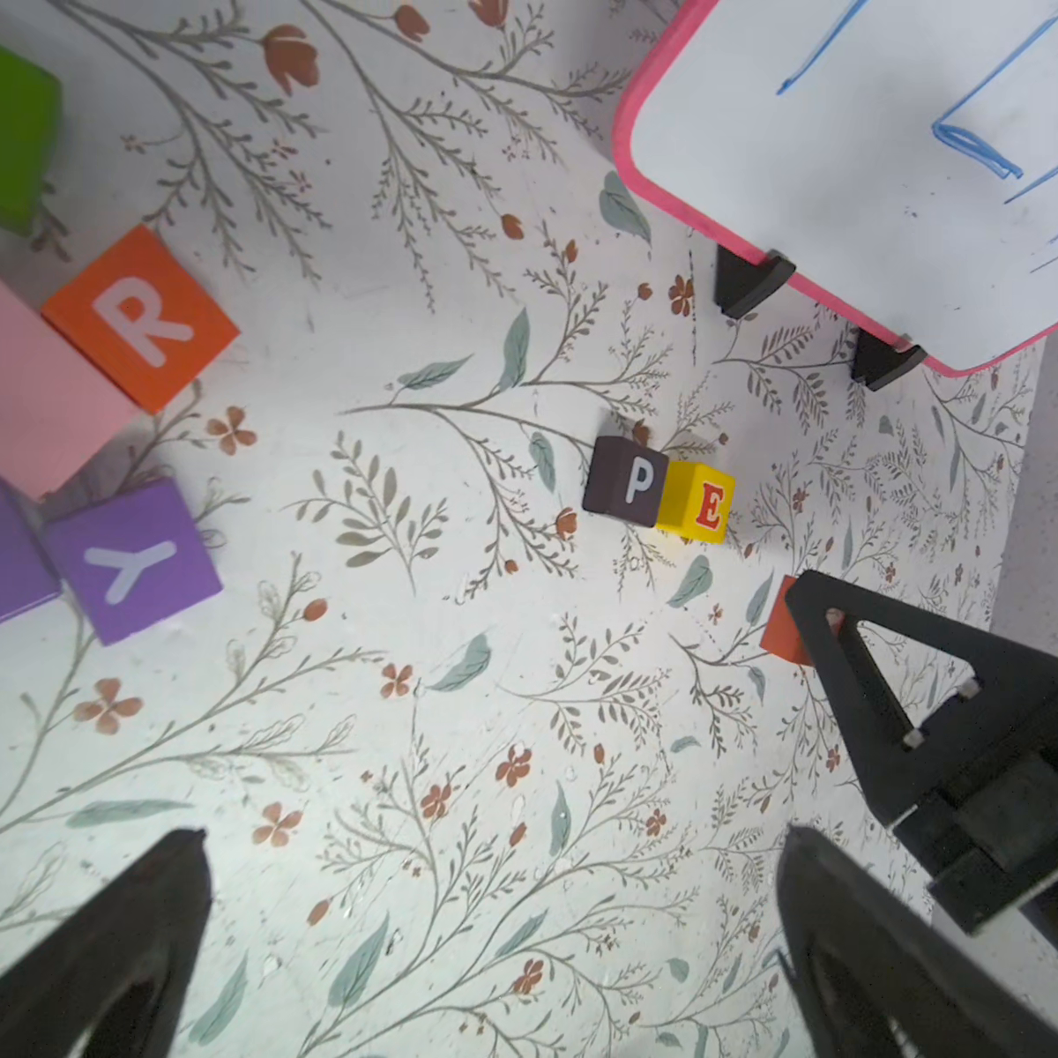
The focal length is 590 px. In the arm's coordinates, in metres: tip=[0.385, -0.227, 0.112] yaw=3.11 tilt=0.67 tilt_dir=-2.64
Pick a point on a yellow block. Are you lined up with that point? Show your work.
Yellow block: pixel (698, 494)
Spot straight below the gripper: (306, 651)
Gap right in the image ~ 0.162 m
Gap up in the image ~ 0.038 m
Image right, in the arm's axes = (cos(yaw), sin(yaw)) = (cos(3.11), sin(3.11)) = (-1.000, 0.032)
Image up, in the arm's axes = (-sin(yaw), cos(yaw)) = (-0.032, -1.000)
Move = gap right * image right + gap up * image up = 0.162 * (-1.000, 0.032) + 0.038 * (-0.032, -1.000) = (-0.163, -0.033) m
Goal = tip + move = (0.385, -0.227) + (-0.163, -0.033) = (0.222, -0.260) m
Length of the move = sqrt((-0.163)**2 + (-0.033)**2) = 0.166 m
Lined up (within 0.02 m)? 0.166 >= 0.02, so no
